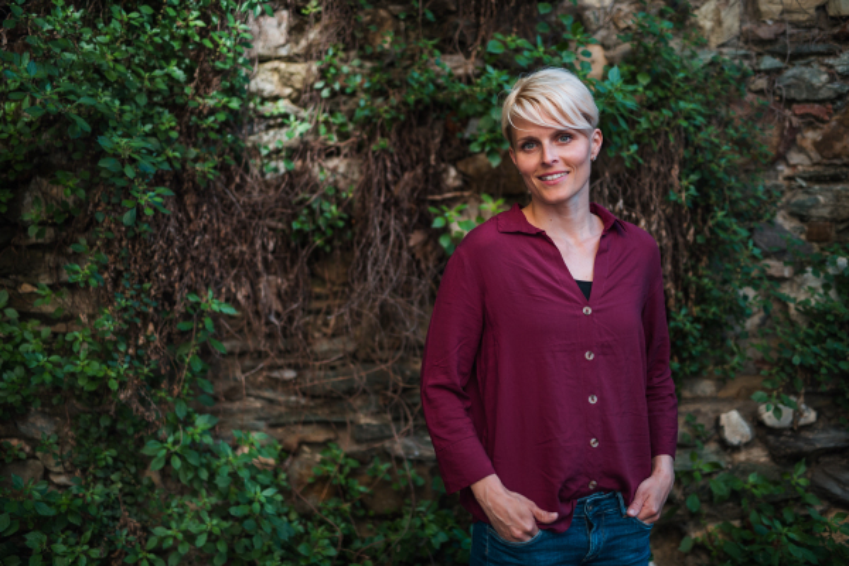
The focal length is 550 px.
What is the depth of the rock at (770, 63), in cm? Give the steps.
Opposite edges: (756, 66), (785, 64)
True size ~ 14.0 cm
Apparent size = sqrt((785 - 756)**2 + (66 - 64)**2) = 29 px
Depth = focal length * true size / apparent size = 550 * 14.0 / 29 = 265.5 cm
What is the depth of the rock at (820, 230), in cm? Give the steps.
Opposite edges: (806, 232), (835, 232)
True size ~ 14.2 cm
Apparent size = 835 - 806 = 29 px
Depth = focal length * true size / apparent size = 550 * 14.2 / 29 = 269.3 cm
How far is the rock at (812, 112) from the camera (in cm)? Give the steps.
Opposite edges: (791, 110), (832, 112)
True size ~ 20.0 cm
Apparent size = sqrt((832 - 791)**2 + (112 - 110)**2) = 41 px
Depth = focal length * true size / apparent size = 550 * 20.0 / 41 = 268.3 cm
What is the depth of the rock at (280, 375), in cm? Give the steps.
Opposite edges: (267, 374), (297, 374)
True size ~ 14.6 cm
Apparent size = 297 - 267 = 30 px
Depth = focal length * true size / apparent size = 550 * 14.6 / 30 = 267.7 cm
